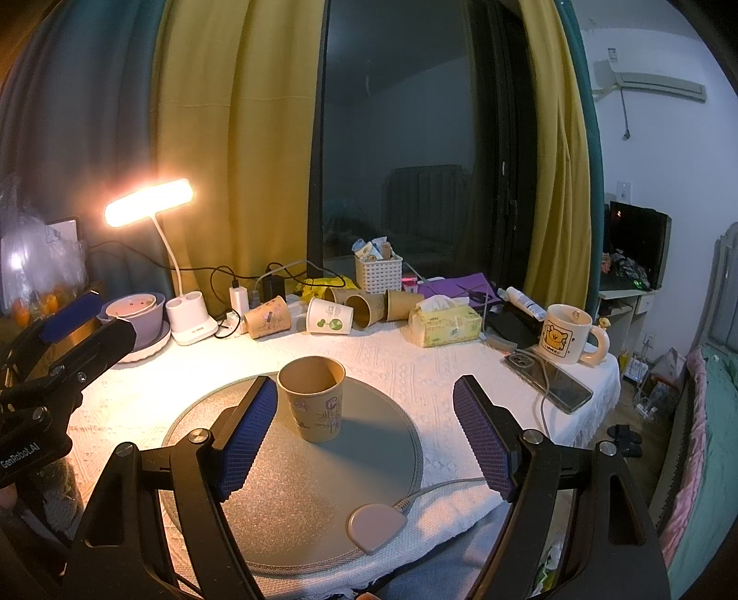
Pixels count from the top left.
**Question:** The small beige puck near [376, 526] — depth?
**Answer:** 19.2 centimeters.

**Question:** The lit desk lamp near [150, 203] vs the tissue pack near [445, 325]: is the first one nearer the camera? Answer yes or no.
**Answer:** Yes.

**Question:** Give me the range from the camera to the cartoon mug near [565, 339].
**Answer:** 41.1 centimeters.

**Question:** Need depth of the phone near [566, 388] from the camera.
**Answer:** 34.8 centimeters.

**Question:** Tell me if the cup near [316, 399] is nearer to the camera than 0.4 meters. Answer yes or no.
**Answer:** Yes.

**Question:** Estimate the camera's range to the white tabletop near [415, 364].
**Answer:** 46.4 centimeters.

